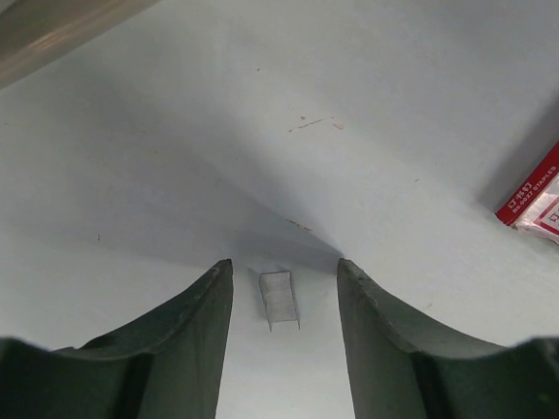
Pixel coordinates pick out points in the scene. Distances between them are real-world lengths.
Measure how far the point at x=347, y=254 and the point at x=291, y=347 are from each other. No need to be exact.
~2 inches
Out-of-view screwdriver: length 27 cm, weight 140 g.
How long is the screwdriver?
27 cm.
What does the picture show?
Two black gripper fingers are on either side of a small grey rectangular piece on a pale surface, with part of a red and white object at the right edge.
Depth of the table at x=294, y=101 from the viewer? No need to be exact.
~5 inches
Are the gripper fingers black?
Yes, the gripper fingers are black.
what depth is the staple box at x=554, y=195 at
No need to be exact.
~5 inches
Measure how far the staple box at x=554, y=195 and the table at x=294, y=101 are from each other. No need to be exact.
~4 inches
